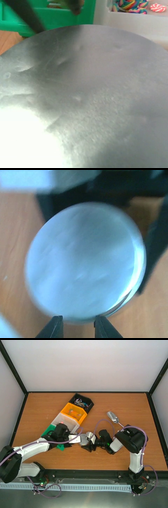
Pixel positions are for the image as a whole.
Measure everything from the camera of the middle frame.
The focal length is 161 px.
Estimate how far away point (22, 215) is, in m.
0.232
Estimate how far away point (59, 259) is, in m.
0.112
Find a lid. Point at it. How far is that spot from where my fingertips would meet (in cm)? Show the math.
Where the fingertips would meet: at (79, 326), depth ≈ 9.5 cm
Lid: at (84, 264), depth ≈ 10.4 cm
Ahead = object depth - fingertip depth = 10.4 - 9.5 = 0.9 cm
Right of the fingertips ≈ 0.3 cm
Down from the fingertips ≈ -3.7 cm
Distance = √(ahead² + right² + down²) = √(0.9² + 0.3² + (-3.7)²) = 3.8 cm
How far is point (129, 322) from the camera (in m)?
0.146
